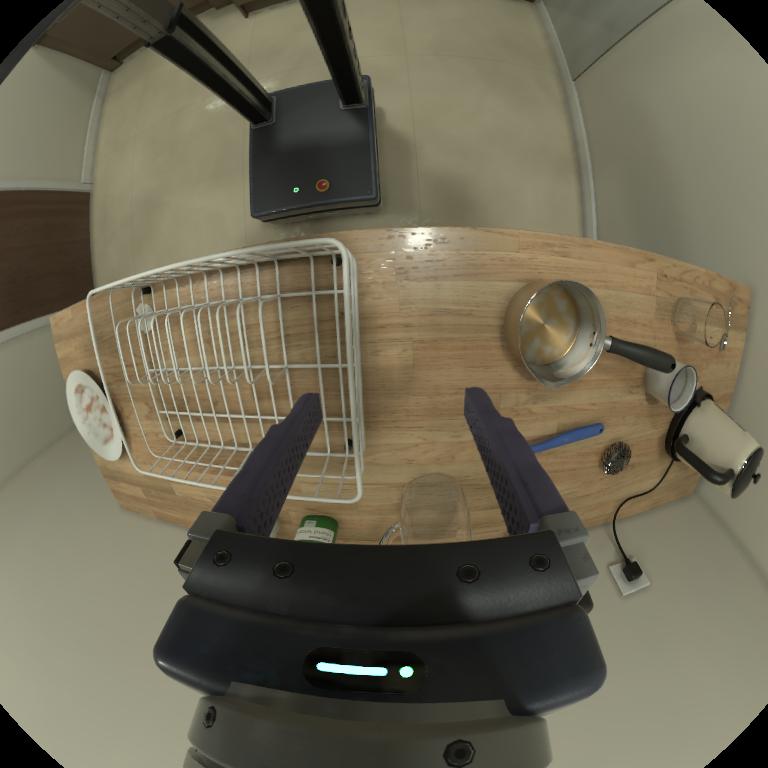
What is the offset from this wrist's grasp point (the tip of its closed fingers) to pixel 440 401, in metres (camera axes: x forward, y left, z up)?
(0.282, -0.081, -0.015)

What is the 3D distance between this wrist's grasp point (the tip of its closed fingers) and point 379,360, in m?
0.267

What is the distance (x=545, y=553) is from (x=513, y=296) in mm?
393

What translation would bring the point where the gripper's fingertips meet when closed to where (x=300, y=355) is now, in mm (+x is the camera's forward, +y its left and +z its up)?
(266, 128, 53)

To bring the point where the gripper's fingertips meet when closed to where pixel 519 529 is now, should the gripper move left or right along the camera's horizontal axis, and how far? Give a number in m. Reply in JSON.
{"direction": "right", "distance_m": 0.036}

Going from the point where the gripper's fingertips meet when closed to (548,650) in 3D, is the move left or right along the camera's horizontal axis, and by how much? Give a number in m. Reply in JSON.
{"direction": "right", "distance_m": 0.022}

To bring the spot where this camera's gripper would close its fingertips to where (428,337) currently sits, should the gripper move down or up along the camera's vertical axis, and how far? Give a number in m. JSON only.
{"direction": "up", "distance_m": 0.076}

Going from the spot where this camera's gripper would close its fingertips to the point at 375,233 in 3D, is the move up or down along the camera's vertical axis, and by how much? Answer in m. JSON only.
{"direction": "up", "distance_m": 0.210}

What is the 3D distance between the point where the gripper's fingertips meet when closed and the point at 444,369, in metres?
0.278

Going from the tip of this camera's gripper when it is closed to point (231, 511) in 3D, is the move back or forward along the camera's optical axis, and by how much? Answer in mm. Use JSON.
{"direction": "back", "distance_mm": 89}

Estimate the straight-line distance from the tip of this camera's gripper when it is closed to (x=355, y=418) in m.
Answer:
0.165

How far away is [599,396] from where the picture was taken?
0.433m

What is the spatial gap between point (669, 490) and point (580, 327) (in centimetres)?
62.4

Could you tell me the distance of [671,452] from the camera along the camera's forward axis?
17.74 inches

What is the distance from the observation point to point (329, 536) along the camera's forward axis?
0.506 m

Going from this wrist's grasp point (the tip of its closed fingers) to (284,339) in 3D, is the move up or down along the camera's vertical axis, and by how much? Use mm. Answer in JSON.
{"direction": "up", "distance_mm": 73}

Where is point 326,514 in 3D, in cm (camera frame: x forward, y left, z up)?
(55.4, 11.4, -25.9)

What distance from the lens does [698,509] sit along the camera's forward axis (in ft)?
1.542

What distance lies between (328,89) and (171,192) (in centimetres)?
98.7

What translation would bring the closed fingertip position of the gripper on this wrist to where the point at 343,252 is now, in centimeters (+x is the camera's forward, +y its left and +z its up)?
(9.5, 4.3, 13.4)
